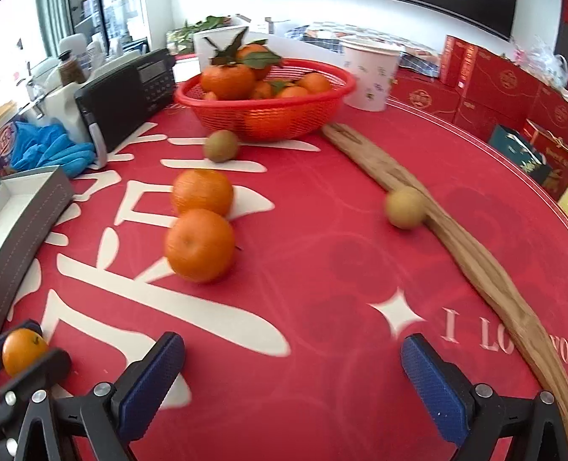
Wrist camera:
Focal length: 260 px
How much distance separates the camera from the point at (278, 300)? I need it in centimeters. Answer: 12.6
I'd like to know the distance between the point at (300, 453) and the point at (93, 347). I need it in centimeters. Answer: 12.1
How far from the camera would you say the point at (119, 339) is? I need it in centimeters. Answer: 11.0
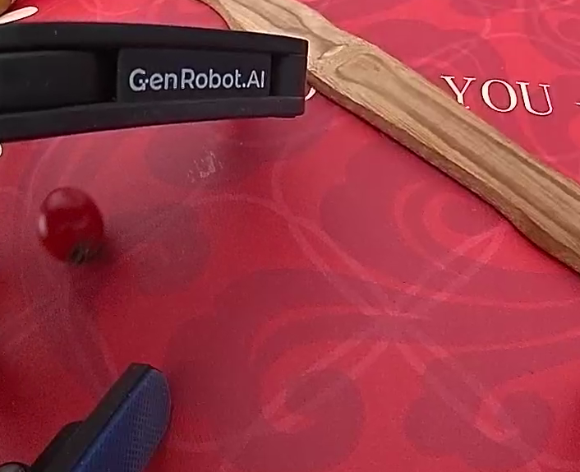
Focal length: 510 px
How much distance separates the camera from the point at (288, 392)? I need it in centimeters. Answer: 11.8
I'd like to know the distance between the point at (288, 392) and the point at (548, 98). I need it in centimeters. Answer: 13.7
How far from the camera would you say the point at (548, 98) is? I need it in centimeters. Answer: 16.4
